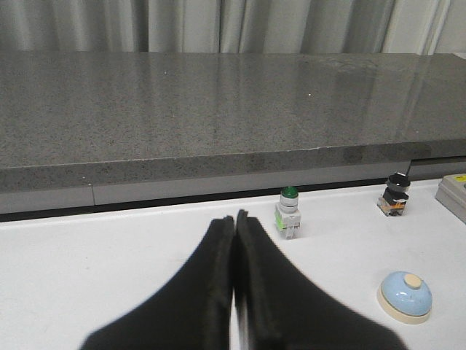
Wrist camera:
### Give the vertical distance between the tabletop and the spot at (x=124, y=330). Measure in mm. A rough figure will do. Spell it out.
three hundred twenty-six millimetres

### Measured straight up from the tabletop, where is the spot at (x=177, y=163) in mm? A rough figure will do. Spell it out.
eighty-five millimetres

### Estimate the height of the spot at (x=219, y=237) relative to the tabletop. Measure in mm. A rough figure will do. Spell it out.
three hundred seven millimetres

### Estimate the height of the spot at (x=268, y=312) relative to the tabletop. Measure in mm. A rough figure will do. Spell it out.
three hundred twenty-four millimetres

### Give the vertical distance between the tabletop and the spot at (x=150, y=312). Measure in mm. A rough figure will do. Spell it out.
three hundred twenty-three millimetres

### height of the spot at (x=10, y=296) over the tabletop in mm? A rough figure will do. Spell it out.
zero millimetres

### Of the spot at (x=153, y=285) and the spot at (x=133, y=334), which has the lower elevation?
the spot at (x=153, y=285)

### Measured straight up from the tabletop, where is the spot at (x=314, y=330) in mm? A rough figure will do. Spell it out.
three hundred twenty-seven millimetres

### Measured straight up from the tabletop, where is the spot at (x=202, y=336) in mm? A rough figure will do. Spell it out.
three hundred twenty-seven millimetres

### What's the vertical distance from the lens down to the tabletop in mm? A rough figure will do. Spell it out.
three hundred eighty-two millimetres

